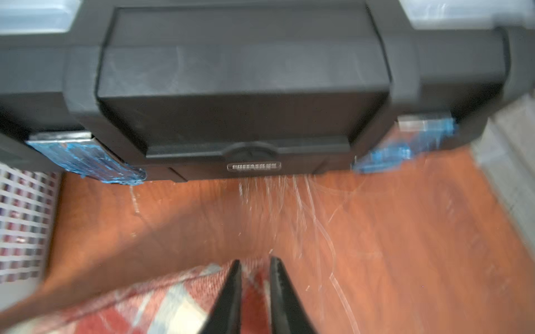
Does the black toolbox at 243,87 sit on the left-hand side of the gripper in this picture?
yes
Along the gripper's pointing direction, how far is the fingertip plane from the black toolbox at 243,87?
Around 4.5 cm to go.
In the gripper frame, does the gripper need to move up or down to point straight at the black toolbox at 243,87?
You'd move up.
